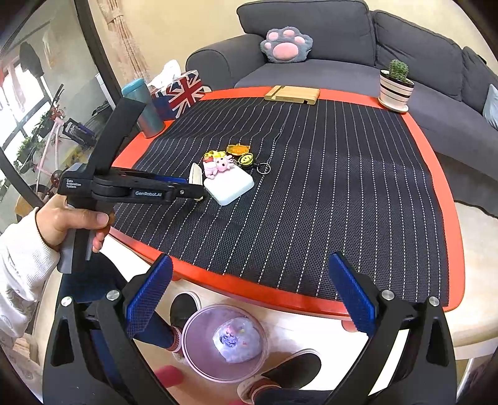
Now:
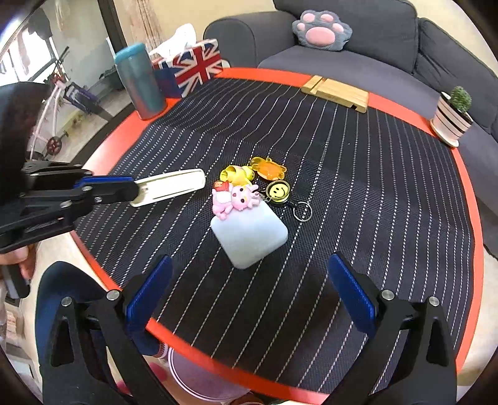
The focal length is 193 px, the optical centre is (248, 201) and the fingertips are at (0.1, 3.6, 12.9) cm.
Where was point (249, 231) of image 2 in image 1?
[228, 182]
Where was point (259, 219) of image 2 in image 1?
[234, 175]
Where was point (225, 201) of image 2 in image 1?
[212, 167]
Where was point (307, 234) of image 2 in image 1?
[269, 181]
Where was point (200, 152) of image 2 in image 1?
[194, 150]
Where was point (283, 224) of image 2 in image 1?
[251, 177]
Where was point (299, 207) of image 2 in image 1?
[261, 166]
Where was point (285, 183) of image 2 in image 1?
[250, 154]
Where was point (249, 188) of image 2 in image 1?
[226, 157]
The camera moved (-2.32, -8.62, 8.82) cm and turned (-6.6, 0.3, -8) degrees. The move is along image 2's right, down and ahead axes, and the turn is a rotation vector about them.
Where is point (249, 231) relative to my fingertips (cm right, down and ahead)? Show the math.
Match in image 1: (228, 182)
Lens distortion: small
Corrected for the turn = (228, 182) rotated by (6.6, -0.3, 8) degrees = (231, 157)
Shift in y = 157 - 231 = -74 px
Pixels from centre = 157 - 201 = -44 px
Depth = (focal length × move down - pixels from centre × move ahead) / shift = (193 × (-8.62) - (-44) × 8.82) / (-74) = (-1663.66 - (-388.08)) / (-74) = -1275.58 / (-74) = 17.2 cm
Right of the camera = (x - centre x) × depth / focal length = (249 - 248) × 17.2 / 193 = 0.1 cm
Down from the camera = (y - centre y) × depth / focal length = (231 - 201) × 17.2 / 193 = 2.7 cm
From the fingertips = (right, down, depth) - fingertips = (0.1, 2.7, 17.2) - (0.1, 3.6, 12.9) = (0.0, -0.9, 4.3) cm
If I closed now, would that point be between the fingertips? no
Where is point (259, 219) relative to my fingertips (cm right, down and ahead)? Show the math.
Match in image 1: (234, 175)
Lens distortion: small
Corrected for the turn = (234, 175) rotated by (6.6, -0.3, 8) degrees = (238, 150)
Shift in y = 150 - 219 = -69 px
Pixels from centre = 150 - 201 = -51 px
Depth = (focal length × move down - pixels from centre × move ahead) / shift = (193 × (-8.62) - (-51) × 8.82) / (-69) = (-1663.66 - (-449.82)) / (-69) = -1213.84 / (-69) = 17.6 cm
Right of the camera = (x - centre x) × depth / focal length = (259 - 248) × 17.6 / 193 = 1.0 cm
Down from the camera = (y - centre y) × depth / focal length = (219 - 201) × 17.6 / 193 = 1.6 cm
From the fingertips = (right, down, depth) - fingertips = (1.0, 1.6, 17.6) - (0.1, 3.6, 12.9) = (0.9, -2.0, 4.7) cm
If I closed now, would that point be between the fingertips? no
